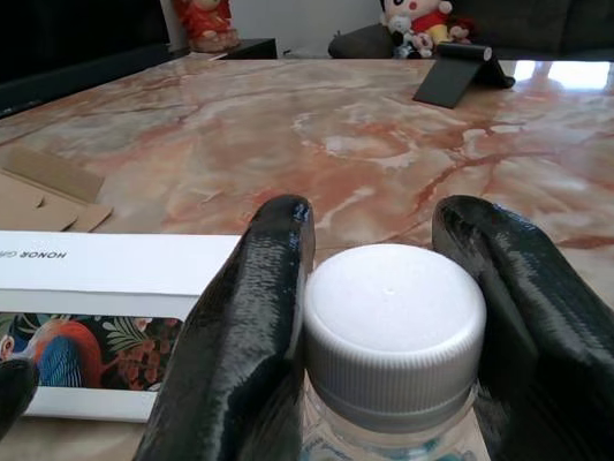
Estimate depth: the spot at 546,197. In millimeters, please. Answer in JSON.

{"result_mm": 368}

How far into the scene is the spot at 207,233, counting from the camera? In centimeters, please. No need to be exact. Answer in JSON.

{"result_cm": 37}

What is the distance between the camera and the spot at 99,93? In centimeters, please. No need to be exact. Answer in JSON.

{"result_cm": 86}

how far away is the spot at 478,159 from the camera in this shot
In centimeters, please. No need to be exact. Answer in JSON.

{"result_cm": 44}

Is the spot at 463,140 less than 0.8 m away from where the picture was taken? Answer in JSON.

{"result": true}

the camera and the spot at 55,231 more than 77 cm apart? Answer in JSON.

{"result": false}

